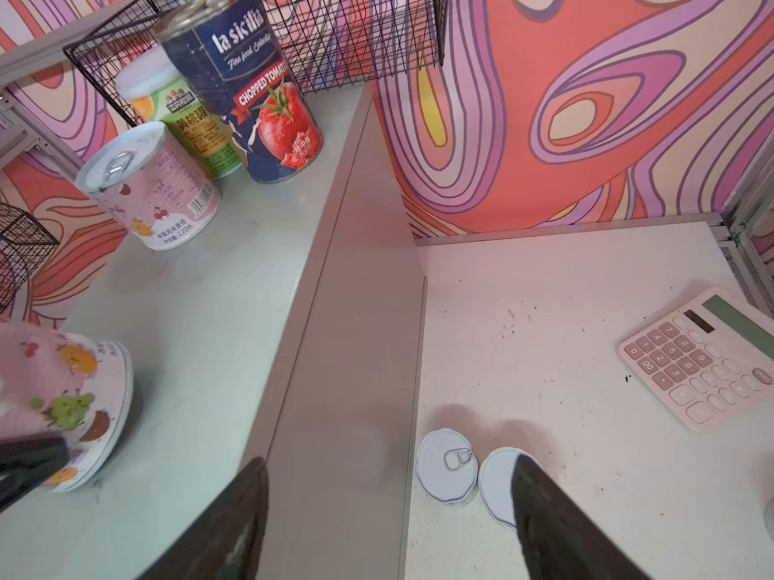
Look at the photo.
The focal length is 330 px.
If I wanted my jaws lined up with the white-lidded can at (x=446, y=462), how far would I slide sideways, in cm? 7.7 cm right.
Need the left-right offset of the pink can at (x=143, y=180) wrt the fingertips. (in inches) 6.6 in left.
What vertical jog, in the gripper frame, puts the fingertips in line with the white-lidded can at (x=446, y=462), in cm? 25.9 cm down.
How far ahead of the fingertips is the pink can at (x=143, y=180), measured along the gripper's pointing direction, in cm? About 18.1 cm.
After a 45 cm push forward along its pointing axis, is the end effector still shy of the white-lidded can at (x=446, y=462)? No.
